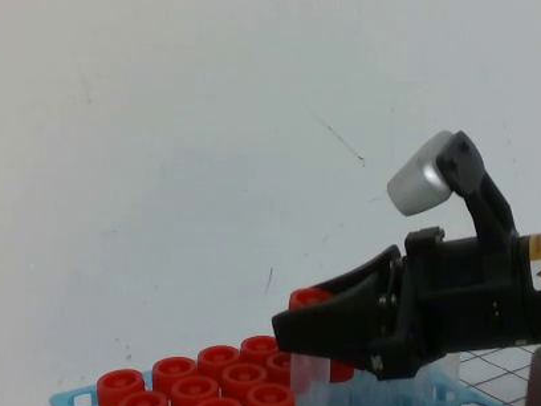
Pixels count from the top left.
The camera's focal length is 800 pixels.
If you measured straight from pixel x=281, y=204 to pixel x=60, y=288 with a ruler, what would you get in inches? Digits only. 9.1
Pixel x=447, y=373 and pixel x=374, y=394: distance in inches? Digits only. 2.7
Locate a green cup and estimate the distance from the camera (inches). Not visible
